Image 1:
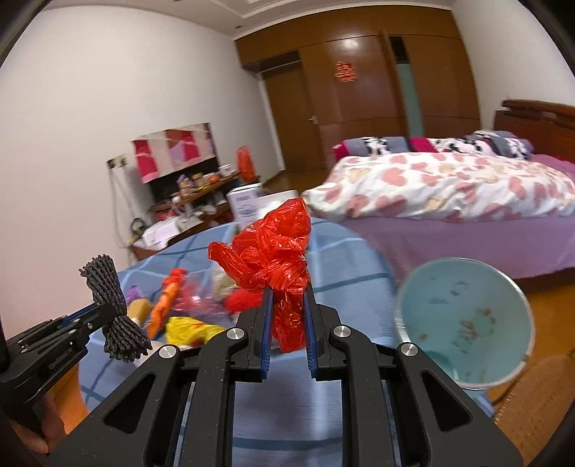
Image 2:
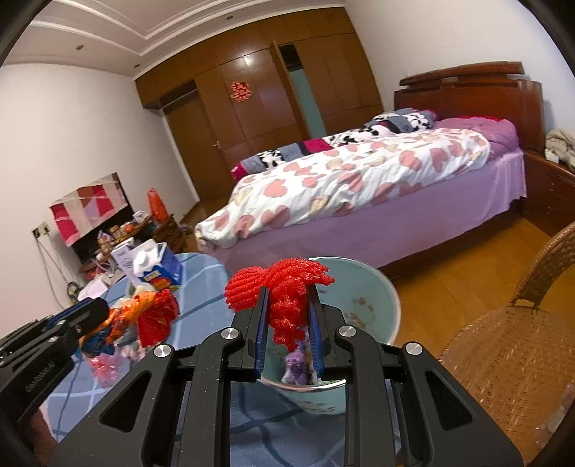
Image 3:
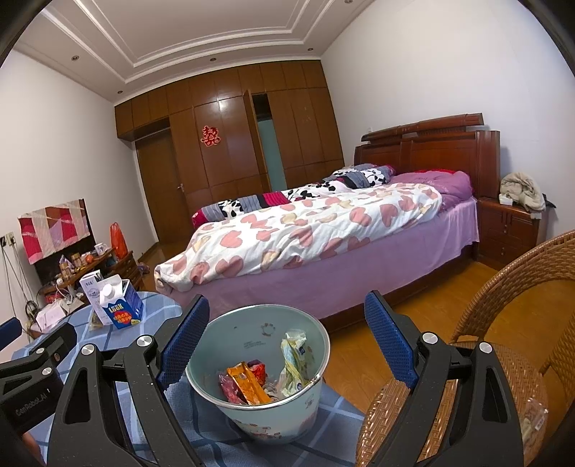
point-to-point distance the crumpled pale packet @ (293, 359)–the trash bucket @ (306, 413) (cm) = 10
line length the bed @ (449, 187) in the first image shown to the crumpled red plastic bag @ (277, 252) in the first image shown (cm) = 80
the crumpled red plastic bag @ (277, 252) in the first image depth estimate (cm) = 13
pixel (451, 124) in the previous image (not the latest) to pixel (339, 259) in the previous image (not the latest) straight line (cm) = 169
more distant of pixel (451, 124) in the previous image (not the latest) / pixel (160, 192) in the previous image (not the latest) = pixel (160, 192) in the previous image (not the latest)
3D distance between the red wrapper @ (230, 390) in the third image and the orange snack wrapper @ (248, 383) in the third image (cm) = 4
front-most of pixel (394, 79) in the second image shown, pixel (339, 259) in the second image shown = pixel (339, 259) in the second image shown
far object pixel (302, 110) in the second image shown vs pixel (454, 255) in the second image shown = pixel (302, 110) in the second image shown
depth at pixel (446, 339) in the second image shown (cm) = 62
